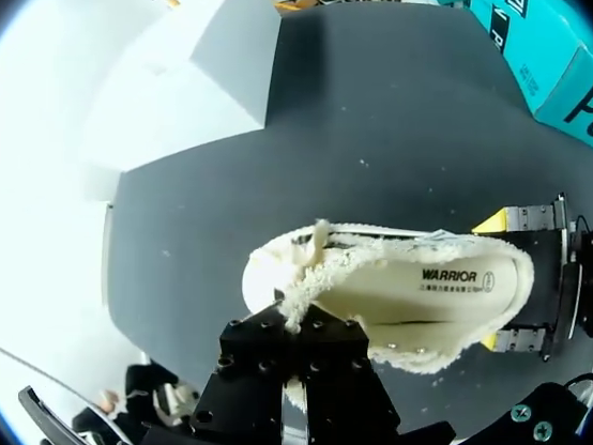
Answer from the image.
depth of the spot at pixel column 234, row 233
26.0 centimeters
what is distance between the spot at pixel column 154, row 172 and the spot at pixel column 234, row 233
22.6 centimeters
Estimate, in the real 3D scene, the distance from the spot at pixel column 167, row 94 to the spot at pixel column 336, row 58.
22.3 centimeters
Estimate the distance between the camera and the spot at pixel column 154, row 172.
34.4 centimeters
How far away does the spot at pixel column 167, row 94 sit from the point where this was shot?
17.9 centimeters
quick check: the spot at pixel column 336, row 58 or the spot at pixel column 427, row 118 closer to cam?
The spot at pixel column 427, row 118
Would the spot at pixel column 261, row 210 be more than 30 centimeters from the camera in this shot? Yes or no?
No
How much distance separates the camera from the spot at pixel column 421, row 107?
20.2 centimeters
